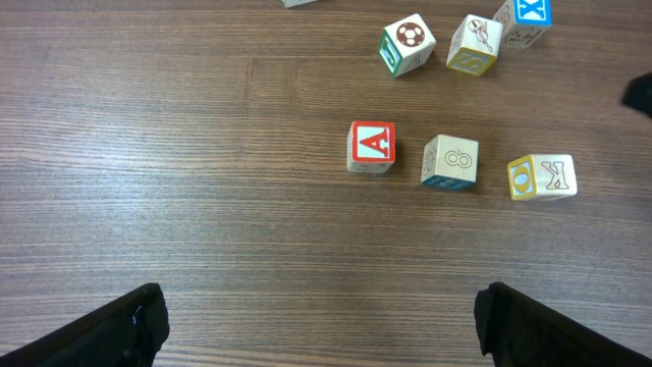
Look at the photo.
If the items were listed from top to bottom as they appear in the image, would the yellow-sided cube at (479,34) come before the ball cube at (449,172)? Yes
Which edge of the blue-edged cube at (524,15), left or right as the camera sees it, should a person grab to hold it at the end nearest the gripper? Left
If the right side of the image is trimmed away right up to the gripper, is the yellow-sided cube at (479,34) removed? Yes
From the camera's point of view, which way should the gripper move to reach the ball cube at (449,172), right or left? Right
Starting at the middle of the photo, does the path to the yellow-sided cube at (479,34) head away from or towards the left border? Away from
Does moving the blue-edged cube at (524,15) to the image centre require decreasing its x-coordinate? Yes
